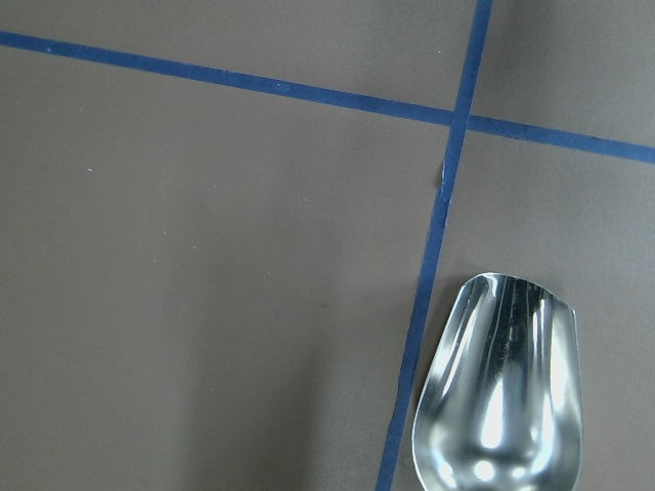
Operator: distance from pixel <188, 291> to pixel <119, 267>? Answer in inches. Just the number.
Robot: 2.0
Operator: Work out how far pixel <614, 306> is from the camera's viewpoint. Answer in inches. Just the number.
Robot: 12.0
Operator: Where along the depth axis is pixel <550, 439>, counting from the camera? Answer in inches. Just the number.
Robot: 11.2
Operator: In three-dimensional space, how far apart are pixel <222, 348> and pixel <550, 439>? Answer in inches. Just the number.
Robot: 8.4
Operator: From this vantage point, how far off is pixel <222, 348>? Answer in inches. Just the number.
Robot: 12.7
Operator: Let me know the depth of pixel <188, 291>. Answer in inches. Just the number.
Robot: 12.7
